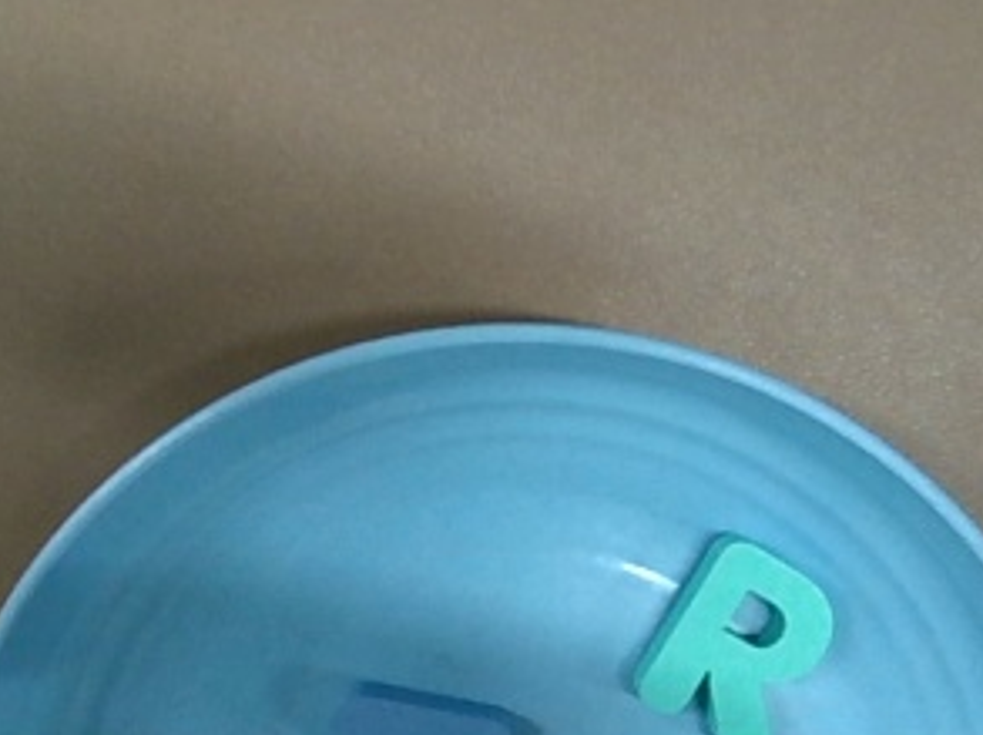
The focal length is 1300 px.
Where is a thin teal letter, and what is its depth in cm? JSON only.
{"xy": [699, 652], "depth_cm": 22.2}
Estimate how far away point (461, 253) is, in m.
0.223
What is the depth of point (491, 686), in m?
0.232
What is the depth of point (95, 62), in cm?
21.7
